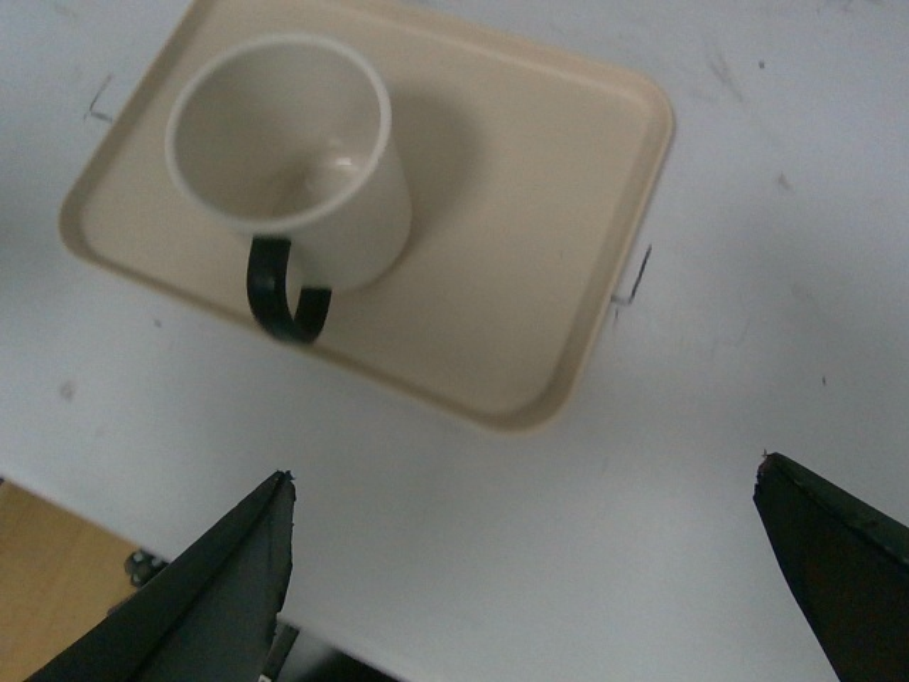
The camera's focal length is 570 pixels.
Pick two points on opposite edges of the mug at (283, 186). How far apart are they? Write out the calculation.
Physical size ≈ 8.0 cm
Opposite edges: (223, 223), (391, 122)
Size in pixels = √((391 - 223)² + (223 - 122)²) = 196 px
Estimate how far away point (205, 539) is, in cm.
8.0
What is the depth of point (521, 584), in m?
0.266
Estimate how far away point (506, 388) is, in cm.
28.5
